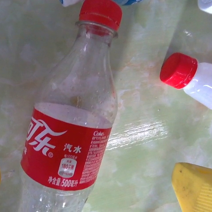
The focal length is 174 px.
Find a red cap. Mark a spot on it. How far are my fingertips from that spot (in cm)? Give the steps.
Where the fingertips would meet: pixel (85, 160), depth ≈ 9.5 cm
Red cap: pixel (179, 69), depth ≈ 14.8 cm
Ahead = object depth - fingertip depth = 14.8 - 9.5 = 5.3 cm
Right of the fingertips ≈ 8.1 cm
Down from the fingertips ≈ -6.1 cm
Straight-line distance = √(ahead² + right² + down²) = √(5.3² + 8.1² + (-6.1)²) = 11.4 cm
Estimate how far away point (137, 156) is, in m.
0.19
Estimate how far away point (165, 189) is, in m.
0.20
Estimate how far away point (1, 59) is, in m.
0.15
